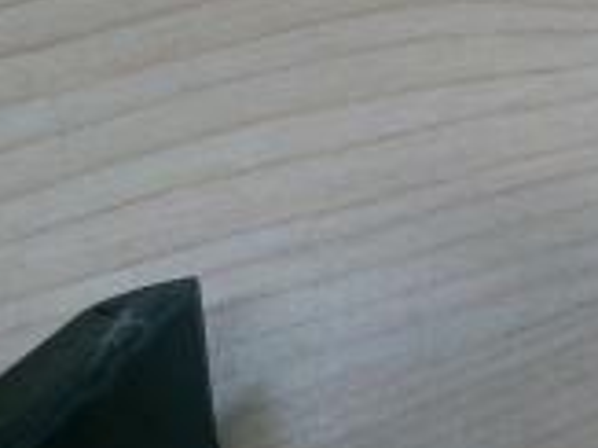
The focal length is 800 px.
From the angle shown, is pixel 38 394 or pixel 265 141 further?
pixel 265 141

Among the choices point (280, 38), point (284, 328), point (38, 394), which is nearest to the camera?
point (38, 394)

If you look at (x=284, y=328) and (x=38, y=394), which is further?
(x=284, y=328)

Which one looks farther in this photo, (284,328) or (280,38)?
(280,38)

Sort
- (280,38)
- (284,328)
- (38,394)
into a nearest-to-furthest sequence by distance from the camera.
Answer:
1. (38,394)
2. (284,328)
3. (280,38)

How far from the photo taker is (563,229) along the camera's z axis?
0.355 ft

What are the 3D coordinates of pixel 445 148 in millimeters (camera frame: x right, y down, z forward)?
(22, -11, 119)

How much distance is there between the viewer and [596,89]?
0.393 feet

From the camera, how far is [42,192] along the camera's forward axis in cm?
12.9

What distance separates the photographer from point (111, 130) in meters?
0.13

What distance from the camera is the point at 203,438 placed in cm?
9.4

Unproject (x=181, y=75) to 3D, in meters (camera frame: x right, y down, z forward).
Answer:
(-0.017, -0.023, 0.136)

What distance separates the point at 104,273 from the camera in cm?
11.9

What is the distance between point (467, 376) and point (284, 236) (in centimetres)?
3.3

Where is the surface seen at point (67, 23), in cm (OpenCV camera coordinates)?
(-3.6, -3.2, 14.6)

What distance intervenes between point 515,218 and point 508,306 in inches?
0.55

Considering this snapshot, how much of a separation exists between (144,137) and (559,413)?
0.07m

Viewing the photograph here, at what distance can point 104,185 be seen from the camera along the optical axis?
12.7cm

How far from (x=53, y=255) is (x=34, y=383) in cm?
5.5

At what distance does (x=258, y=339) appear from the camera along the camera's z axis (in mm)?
109

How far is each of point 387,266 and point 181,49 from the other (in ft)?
0.17

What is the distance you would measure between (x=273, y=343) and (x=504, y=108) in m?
0.05

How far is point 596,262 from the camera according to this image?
105mm
